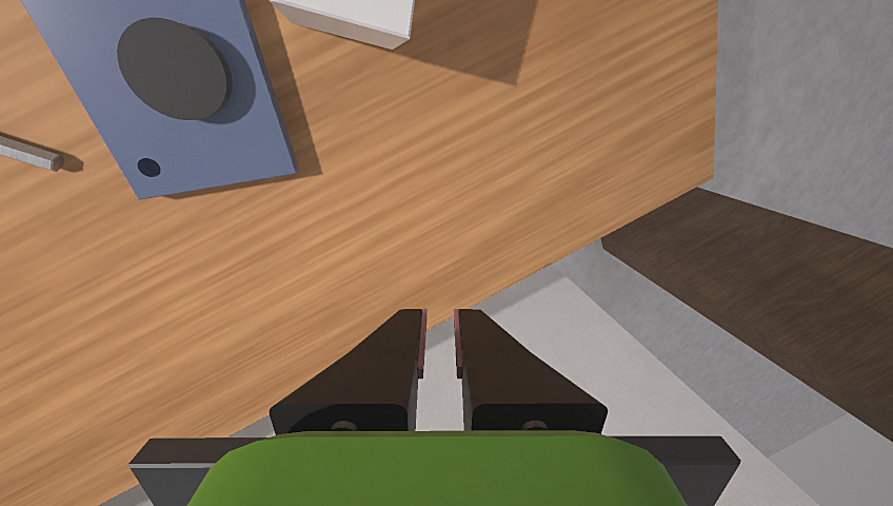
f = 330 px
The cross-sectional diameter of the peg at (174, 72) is 1.3 inches.
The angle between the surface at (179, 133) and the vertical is 90 degrees.
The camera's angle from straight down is 31 degrees.
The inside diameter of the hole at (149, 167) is 0.3 inches.
